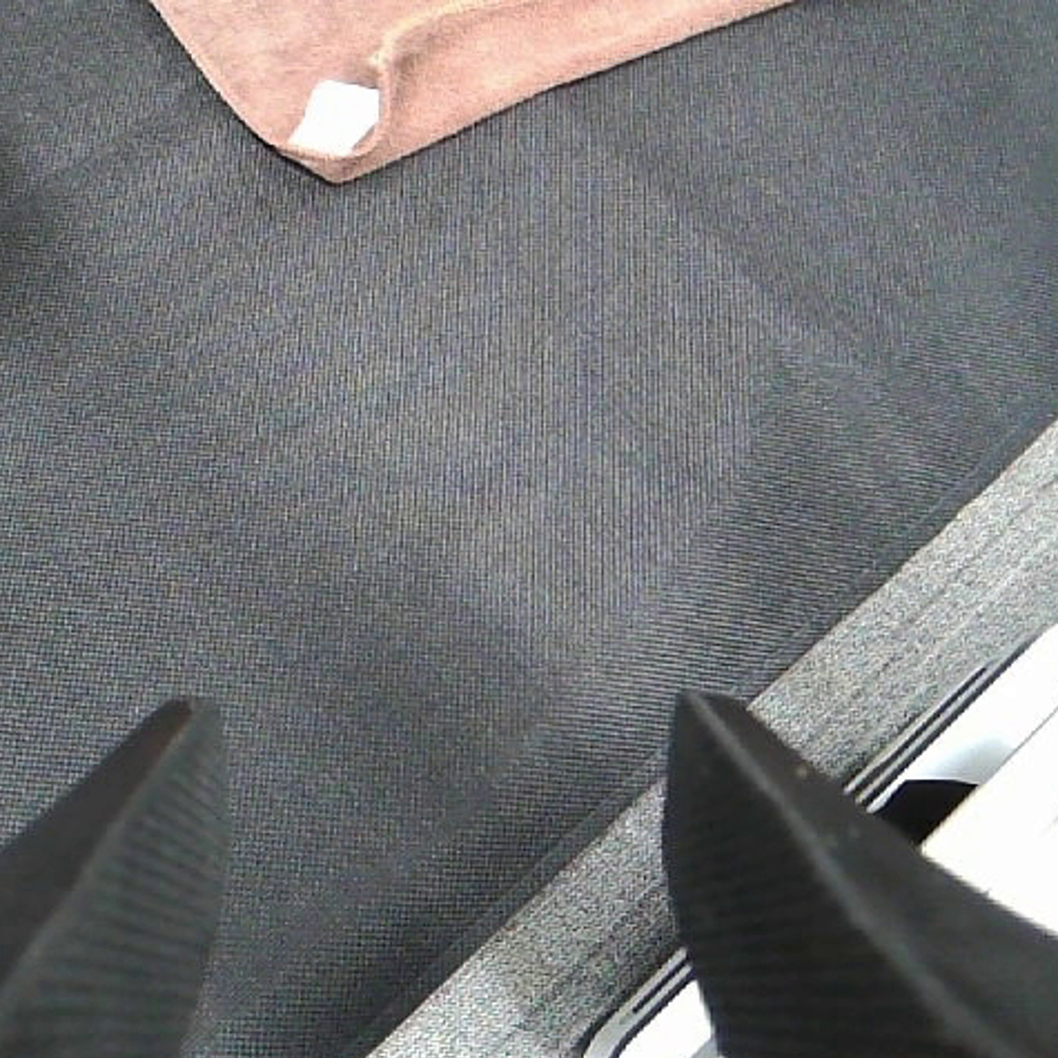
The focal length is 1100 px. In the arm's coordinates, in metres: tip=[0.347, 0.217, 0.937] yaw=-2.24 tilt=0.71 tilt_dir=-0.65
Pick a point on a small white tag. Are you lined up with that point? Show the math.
Small white tag: pixel (337, 116)
Where the gripper would land, going straight down: (438, 844)
Offset right in the image ≈ -0.038 m
Offset up in the image ≈ 0.251 m
Image right, in the arm's axes = (cos(yaw), sin(yaw)) = (cos(-2.24), sin(-2.24)) = (-0.620, -0.784)
Image up, in the arm's axes = (-sin(yaw), cos(yaw)) = (0.784, -0.620)
Move = offset right × image right + offset up × image up = -0.038 × (-0.620, -0.784) + 0.251 × (0.784, -0.620) = (0.220, -0.126) m
Goal = tip + move = (0.347, 0.217) + (0.220, -0.126) = (0.567, 0.091) m
Length of the move = √(0.220² + (-0.126)²) = 0.254 m
Lined up (within 0.02 m)? 0.254 ≥ 0.02, so no
